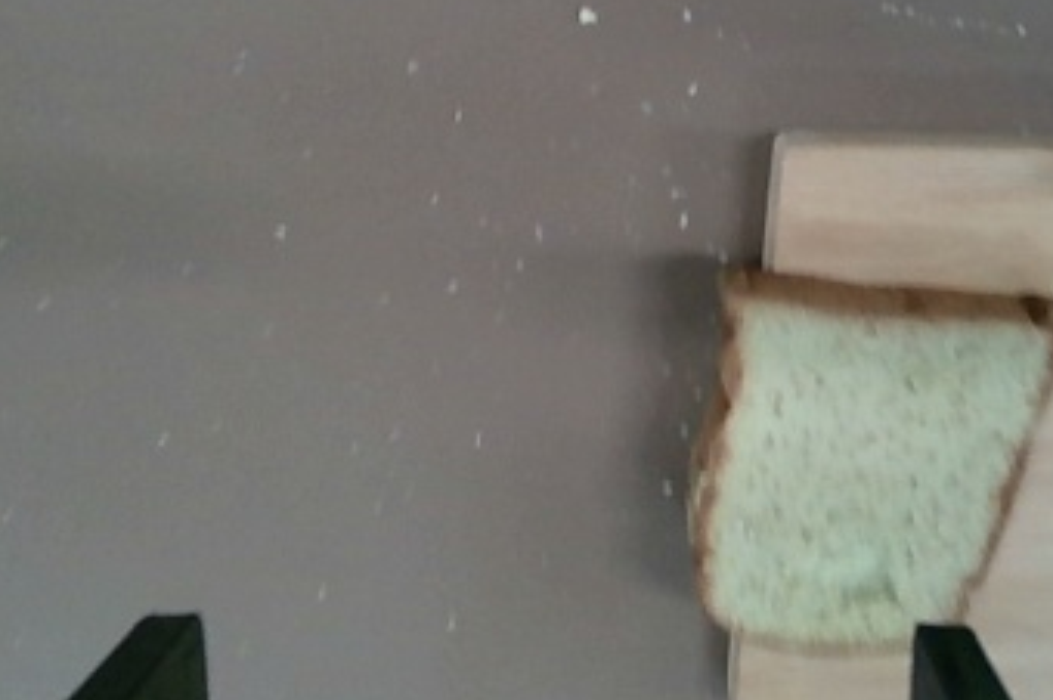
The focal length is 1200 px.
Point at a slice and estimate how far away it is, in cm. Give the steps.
Location: (868, 453)
Edge pixels: (702, 439), (1014, 491)
Apparent size = sqrt((1014 - 702)**2 + (491 - 439)**2) = 316 px
Real size ~ 10.9 cm
Depth = focal length * real size / apparent size = 1200 * 10.9 / 316 = 41.4 cm
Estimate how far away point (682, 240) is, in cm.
39.9
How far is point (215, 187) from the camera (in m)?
0.38
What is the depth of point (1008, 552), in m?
0.44
